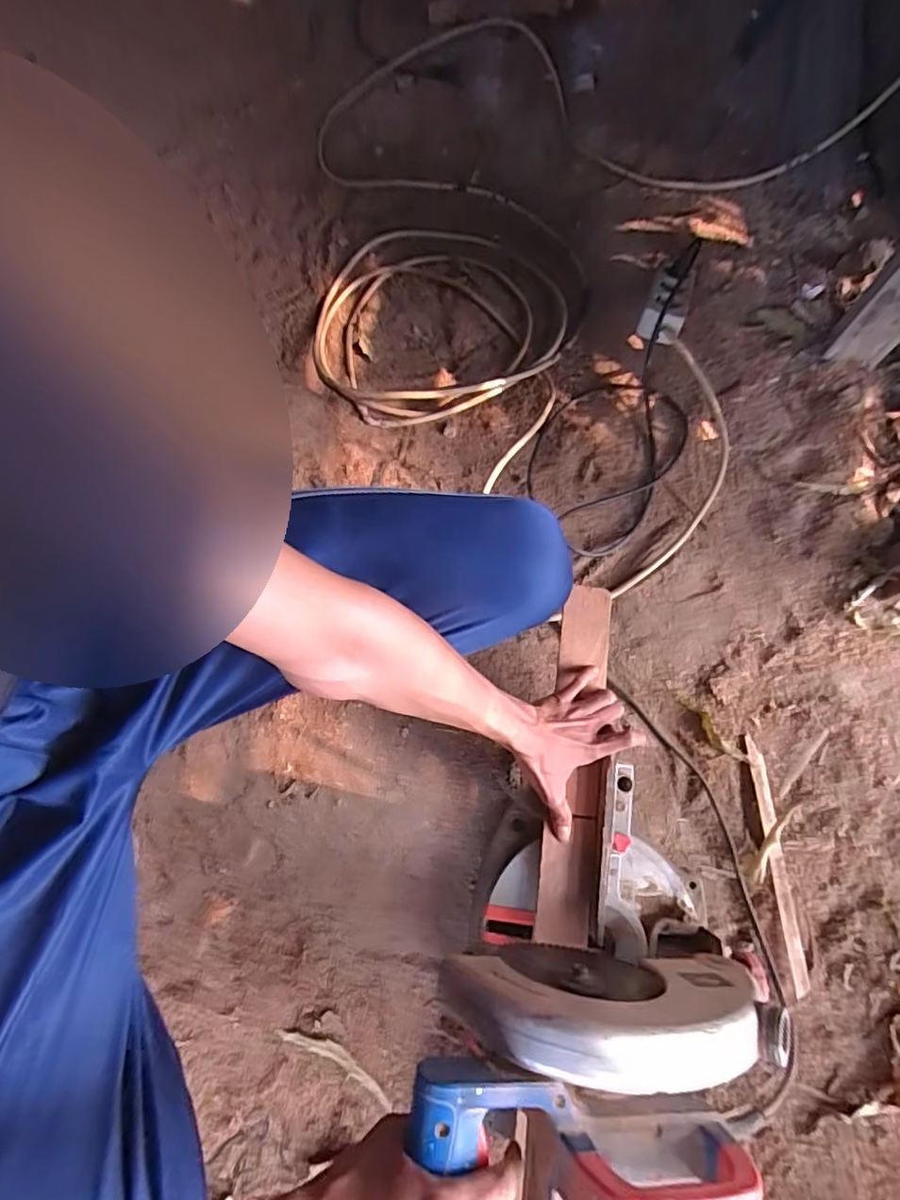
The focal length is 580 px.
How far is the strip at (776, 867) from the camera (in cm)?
65.1
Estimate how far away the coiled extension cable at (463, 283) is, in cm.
85.9
